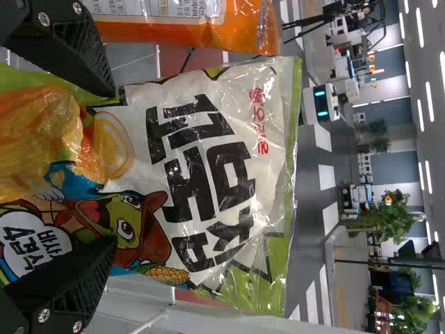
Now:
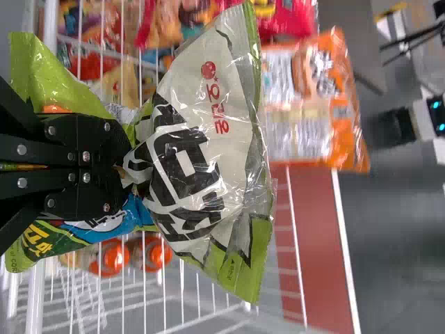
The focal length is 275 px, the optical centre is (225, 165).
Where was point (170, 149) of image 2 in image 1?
moved
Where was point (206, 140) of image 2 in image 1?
moved
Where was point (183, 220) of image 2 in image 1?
moved
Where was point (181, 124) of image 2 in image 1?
moved
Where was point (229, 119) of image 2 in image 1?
moved
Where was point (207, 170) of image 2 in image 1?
moved
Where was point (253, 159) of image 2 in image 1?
moved
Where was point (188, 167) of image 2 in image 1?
moved
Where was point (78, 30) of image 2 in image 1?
out of view
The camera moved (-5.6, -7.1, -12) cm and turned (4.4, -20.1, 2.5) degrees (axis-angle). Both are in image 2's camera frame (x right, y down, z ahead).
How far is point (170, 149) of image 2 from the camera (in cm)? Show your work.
Same point in image 1: it moved, so can't triangulate
Depth ~ 13.9 cm
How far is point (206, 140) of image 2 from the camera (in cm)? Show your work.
Same point in image 1: it moved, so can't triangulate
Depth ~ 14.3 cm
